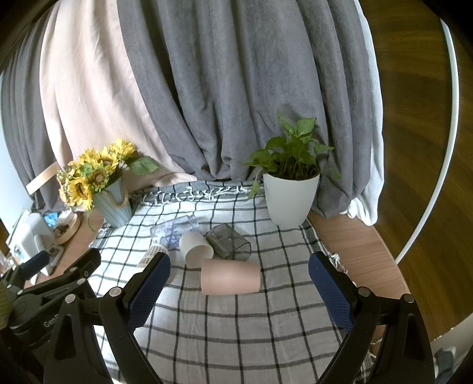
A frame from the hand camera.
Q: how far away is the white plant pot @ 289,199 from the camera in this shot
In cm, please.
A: 40.5 centimetres
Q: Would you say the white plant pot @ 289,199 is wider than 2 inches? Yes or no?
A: yes
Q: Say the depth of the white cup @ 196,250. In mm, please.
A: 369 millimetres
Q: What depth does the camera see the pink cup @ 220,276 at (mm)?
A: 302 millimetres
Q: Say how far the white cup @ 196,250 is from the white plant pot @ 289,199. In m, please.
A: 0.236 metres
